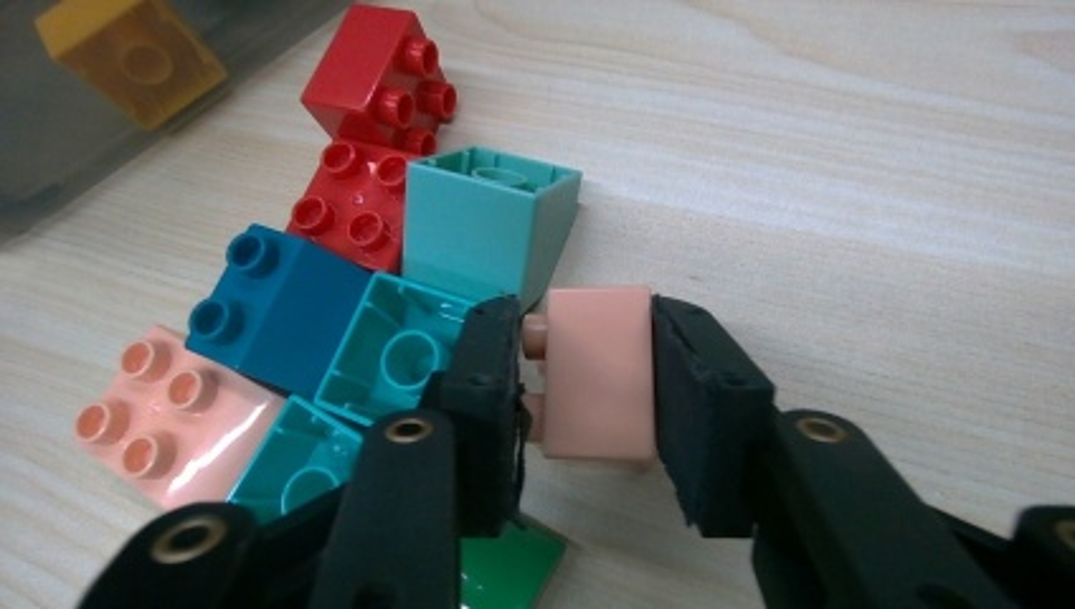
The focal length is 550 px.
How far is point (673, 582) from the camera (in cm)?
11.4
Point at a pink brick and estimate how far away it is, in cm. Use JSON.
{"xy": [597, 371], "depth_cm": 9.6}
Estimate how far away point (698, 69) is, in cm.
15.5
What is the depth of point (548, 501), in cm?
12.3
